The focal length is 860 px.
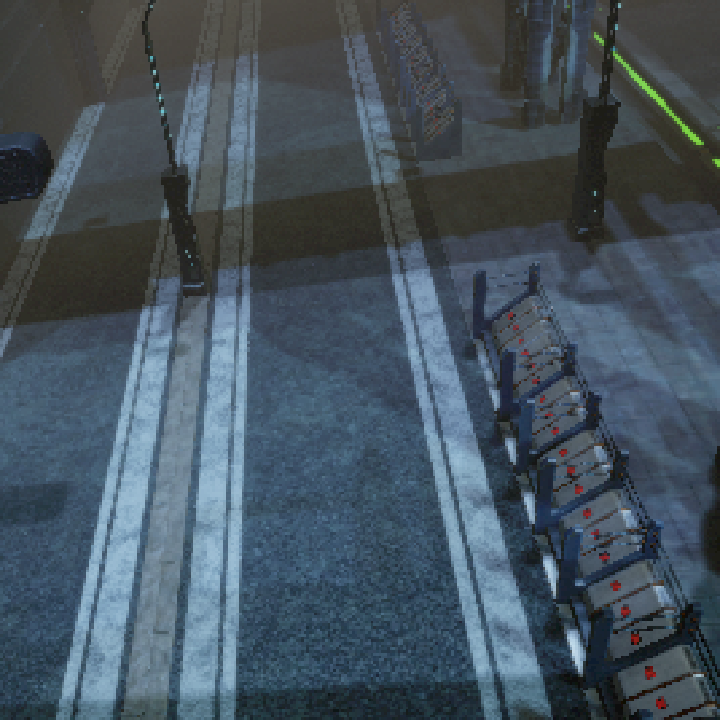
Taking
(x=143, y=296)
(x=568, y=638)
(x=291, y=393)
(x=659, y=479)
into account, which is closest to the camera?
(x=568, y=638)

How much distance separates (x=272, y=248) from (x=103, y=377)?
207 inches

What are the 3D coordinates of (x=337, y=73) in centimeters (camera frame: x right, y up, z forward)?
(-96, 840, 2812)

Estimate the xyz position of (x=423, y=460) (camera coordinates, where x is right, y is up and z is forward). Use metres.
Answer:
(0.87, -1.56, 13.09)

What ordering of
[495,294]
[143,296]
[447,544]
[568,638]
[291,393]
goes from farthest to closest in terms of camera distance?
1. [143,296]
2. [495,294]
3. [291,393]
4. [447,544]
5. [568,638]

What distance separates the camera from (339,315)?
54.7 feet

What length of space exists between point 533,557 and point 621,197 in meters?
10.2

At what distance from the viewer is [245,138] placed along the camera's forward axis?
24714mm

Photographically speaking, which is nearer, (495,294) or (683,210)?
(495,294)

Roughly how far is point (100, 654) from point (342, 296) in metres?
8.96

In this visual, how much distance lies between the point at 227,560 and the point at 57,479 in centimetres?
360

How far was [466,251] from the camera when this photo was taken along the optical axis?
18.2 metres

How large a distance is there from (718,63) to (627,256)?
13.1 m

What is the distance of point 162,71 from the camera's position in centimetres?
3089

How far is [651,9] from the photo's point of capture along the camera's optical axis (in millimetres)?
32645

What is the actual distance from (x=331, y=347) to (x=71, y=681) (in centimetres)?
780

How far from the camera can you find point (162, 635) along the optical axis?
10.5 meters

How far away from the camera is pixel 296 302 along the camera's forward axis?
17.2 m

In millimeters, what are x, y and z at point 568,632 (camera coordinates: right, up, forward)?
(2393, -3245, 10328)

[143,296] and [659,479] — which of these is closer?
[659,479]

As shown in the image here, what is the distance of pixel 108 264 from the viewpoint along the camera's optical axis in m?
19.4

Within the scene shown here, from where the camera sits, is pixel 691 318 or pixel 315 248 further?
pixel 315 248

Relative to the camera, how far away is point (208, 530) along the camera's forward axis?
12100mm
